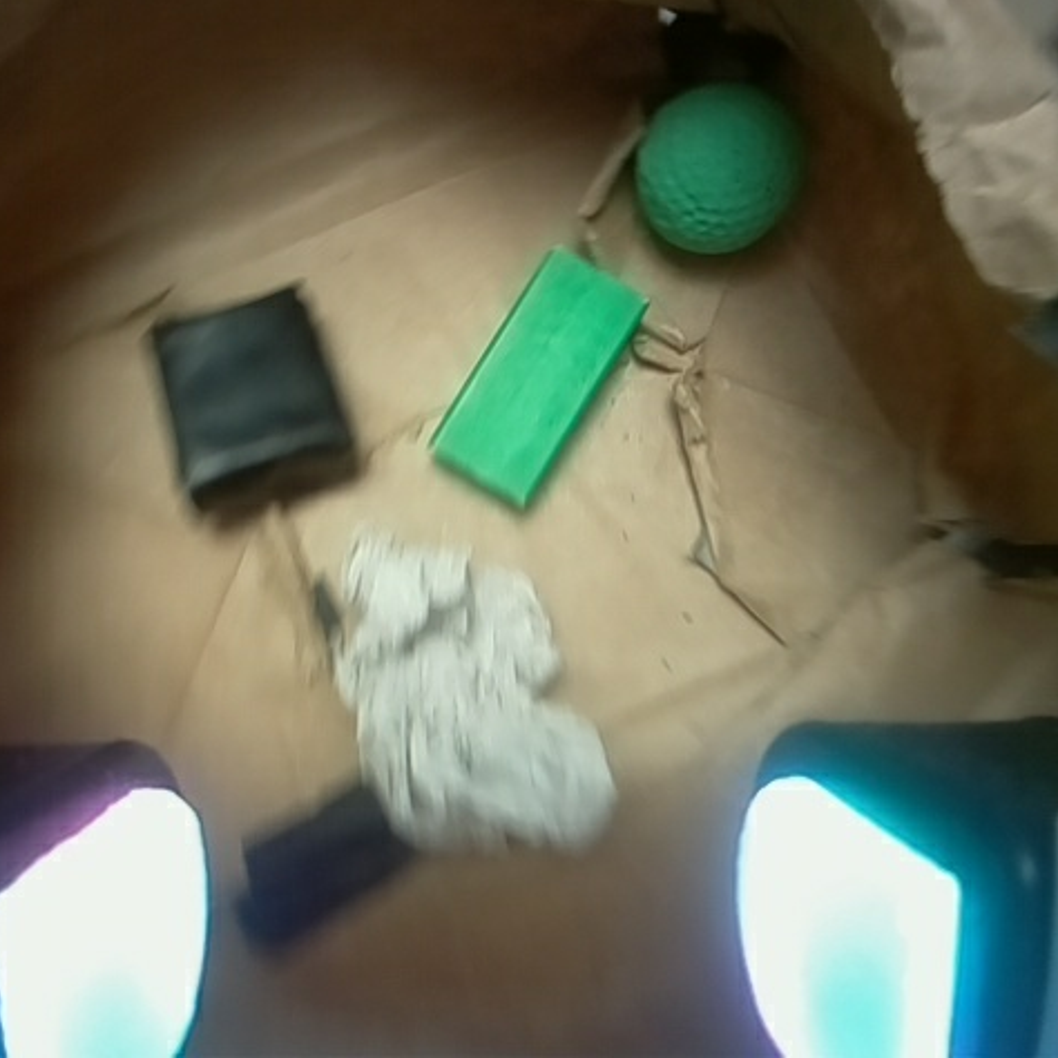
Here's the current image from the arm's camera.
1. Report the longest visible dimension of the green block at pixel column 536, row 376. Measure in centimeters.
6.5 centimeters
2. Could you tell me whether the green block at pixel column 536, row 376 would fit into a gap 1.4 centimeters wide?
no
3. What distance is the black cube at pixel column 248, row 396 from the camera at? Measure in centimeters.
17.4 centimeters
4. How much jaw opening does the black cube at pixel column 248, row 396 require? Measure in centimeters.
4.0 centimeters
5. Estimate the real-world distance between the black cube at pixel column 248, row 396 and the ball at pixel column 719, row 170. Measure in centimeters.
12.6 centimeters
